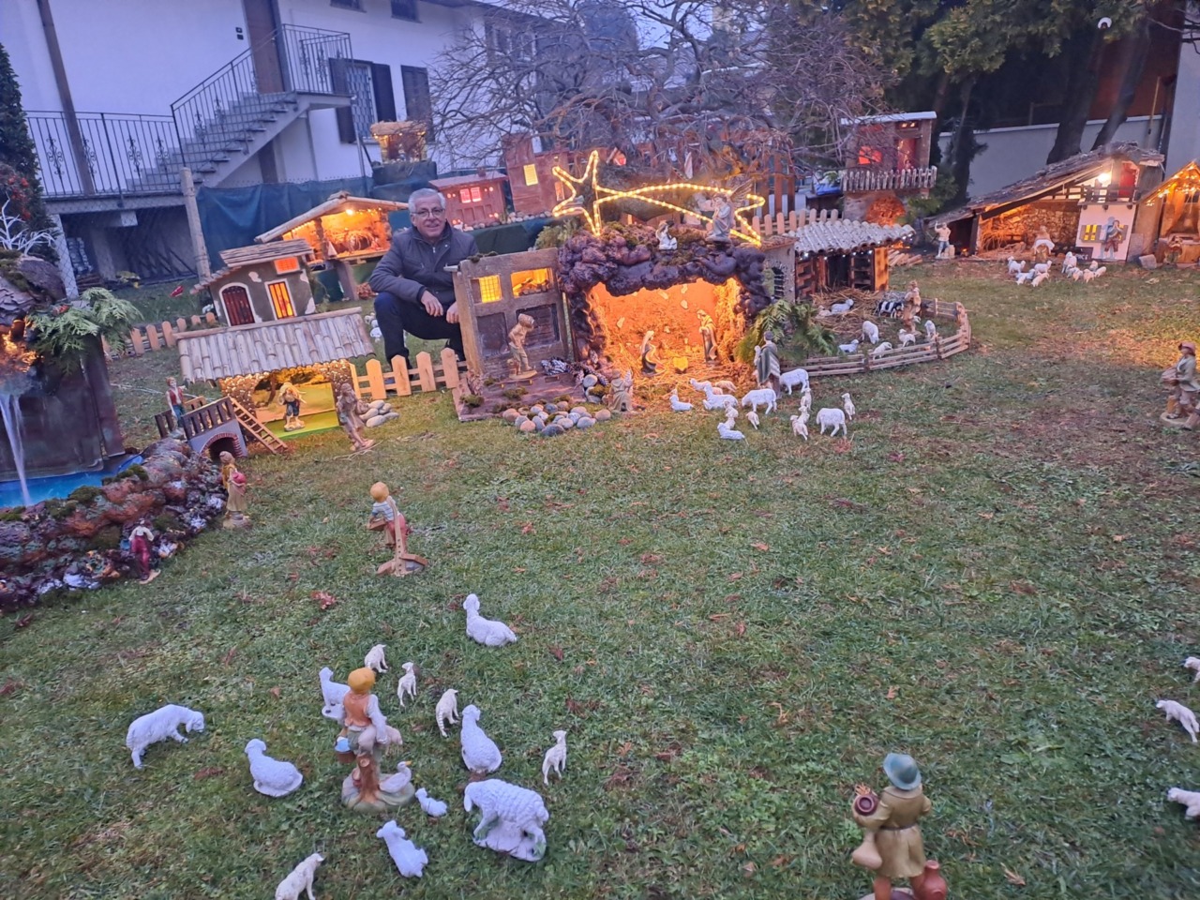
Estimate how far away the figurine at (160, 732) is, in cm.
191.7
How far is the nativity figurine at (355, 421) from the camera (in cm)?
353.0
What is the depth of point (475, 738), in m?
1.622
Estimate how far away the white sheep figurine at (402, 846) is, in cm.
160.7
